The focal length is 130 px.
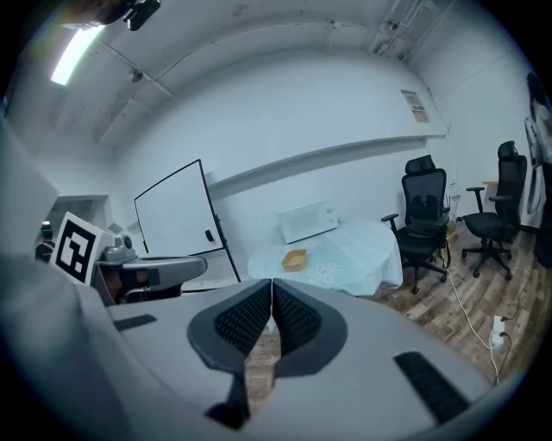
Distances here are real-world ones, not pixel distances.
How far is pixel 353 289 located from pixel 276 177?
121.4cm

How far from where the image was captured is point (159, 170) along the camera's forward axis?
1.30 m

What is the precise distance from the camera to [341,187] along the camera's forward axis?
1305 millimetres

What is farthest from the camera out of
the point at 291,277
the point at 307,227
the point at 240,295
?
the point at 307,227

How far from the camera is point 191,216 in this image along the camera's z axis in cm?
115.0

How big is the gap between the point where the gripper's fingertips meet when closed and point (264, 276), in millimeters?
591

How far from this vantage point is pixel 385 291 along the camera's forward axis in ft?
3.16

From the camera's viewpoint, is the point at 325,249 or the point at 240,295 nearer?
the point at 240,295

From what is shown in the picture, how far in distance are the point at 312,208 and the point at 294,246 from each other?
321 millimetres

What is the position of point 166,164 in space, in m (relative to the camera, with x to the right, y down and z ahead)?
(-1.364, -0.674, 1.280)

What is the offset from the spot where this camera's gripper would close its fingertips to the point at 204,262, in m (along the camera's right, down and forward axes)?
(-0.092, 0.009, 0.057)

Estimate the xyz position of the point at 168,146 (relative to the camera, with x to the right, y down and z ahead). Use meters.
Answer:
(-1.366, -0.906, 1.256)

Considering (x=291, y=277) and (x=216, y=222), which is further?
(x=216, y=222)

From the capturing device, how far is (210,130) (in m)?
1.20

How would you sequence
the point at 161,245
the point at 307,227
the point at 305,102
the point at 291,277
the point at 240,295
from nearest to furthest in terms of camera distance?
the point at 240,295, the point at 291,277, the point at 307,227, the point at 305,102, the point at 161,245

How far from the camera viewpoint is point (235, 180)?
1.39m

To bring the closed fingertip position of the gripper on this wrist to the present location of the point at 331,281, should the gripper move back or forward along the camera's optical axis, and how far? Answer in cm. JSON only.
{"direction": "forward", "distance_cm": 33.8}

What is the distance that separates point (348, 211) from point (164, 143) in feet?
8.03

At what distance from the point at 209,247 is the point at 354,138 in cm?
183.4

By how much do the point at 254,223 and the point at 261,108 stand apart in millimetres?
1266

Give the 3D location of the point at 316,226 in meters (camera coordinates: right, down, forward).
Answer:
(0.316, 0.066, 0.993)

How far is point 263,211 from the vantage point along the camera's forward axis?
1403mm

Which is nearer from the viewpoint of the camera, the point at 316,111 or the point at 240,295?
the point at 240,295

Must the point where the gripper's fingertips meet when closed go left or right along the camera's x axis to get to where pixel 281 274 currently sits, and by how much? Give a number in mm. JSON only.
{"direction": "right", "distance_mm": 36}

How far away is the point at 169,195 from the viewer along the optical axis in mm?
1146

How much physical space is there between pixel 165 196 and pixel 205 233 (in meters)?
0.66

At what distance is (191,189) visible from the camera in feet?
3.67
